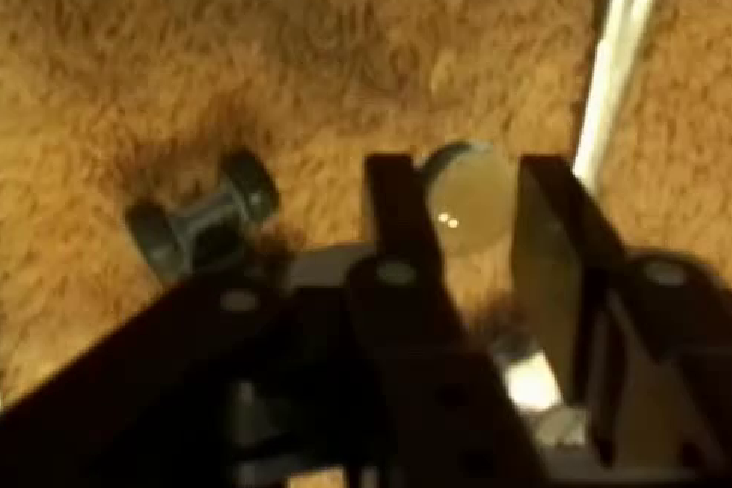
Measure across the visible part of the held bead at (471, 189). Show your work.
Actual size ≈ 2.1 cm
Edge pixels: (462, 142), (483, 249)
Apparent size = √((483 - 462)² + (249 - 142)²) = 109 px
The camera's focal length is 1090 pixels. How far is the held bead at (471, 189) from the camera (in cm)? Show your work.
Distance from the camera = focal length · actual size / apparent size = 1090 · 2.1 / 109 = 21.0 cm
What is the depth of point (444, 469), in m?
0.087
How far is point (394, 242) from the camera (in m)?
0.136
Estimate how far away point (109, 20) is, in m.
0.180
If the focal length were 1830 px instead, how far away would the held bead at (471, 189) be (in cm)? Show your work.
Distance from the camera = focal length · actual size / apparent size = 1830 · 2.1 / 109 = 35.3 cm
